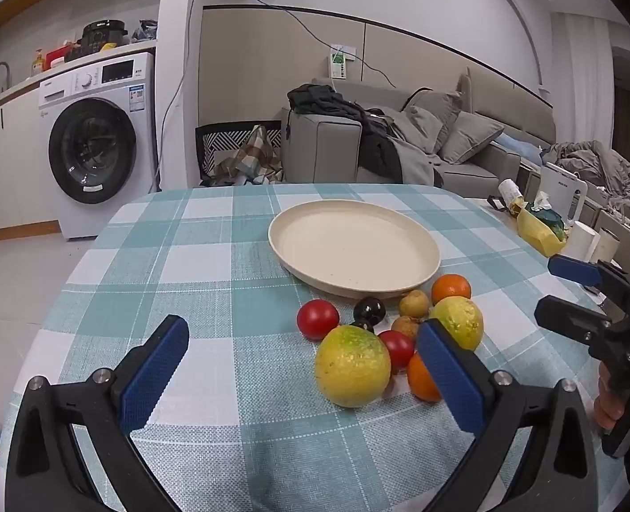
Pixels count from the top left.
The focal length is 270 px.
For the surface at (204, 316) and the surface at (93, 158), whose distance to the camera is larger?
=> the surface at (93, 158)
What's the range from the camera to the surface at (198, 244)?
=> 12.2 inches
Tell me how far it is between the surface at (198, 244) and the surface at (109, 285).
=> 4.8 inches
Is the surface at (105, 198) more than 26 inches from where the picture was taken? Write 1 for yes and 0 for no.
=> 1
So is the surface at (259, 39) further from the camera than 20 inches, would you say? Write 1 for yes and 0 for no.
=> 1
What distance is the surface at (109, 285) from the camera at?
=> 8.9 inches
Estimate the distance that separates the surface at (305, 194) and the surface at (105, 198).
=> 39.5 inches
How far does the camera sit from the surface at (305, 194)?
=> 18.5 inches
